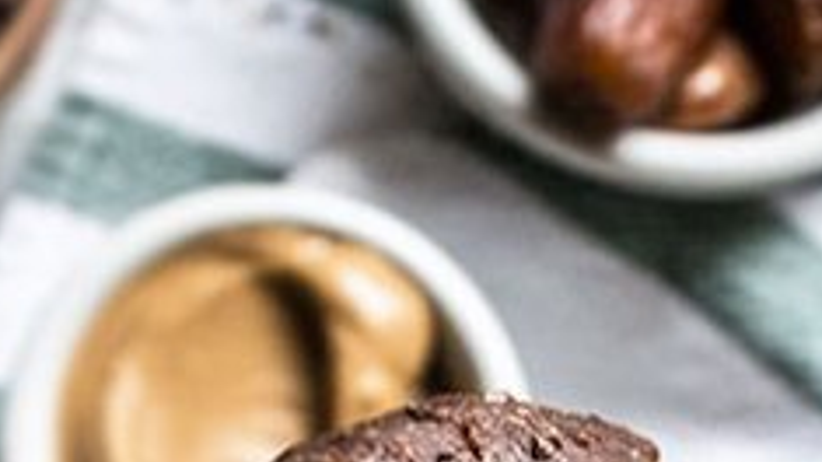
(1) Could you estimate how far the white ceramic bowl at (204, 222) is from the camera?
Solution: 46.6 cm
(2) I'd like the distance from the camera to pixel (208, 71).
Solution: 49.2 cm
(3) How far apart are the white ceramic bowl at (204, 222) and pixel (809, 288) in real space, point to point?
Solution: 7.0 cm
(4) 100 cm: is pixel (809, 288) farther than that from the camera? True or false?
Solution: false
